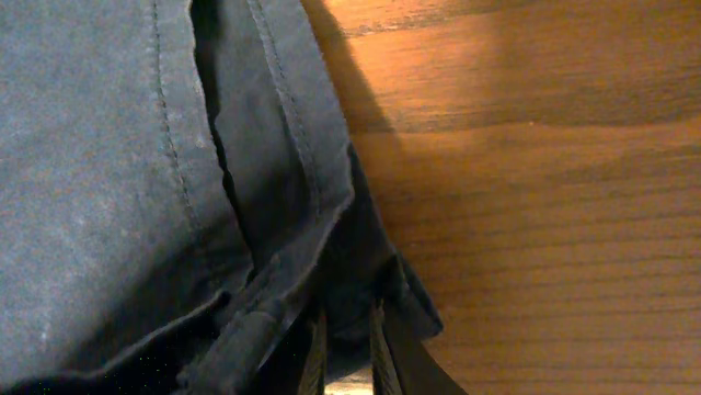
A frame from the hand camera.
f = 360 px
1. Does the ray from the fingers go within 24 mm of the navy cloth located at (186, 195)? (yes/no)
No
2. After going 59 mm forward, am I still short of the navy cloth located at (186, 195)? (yes/no)
No
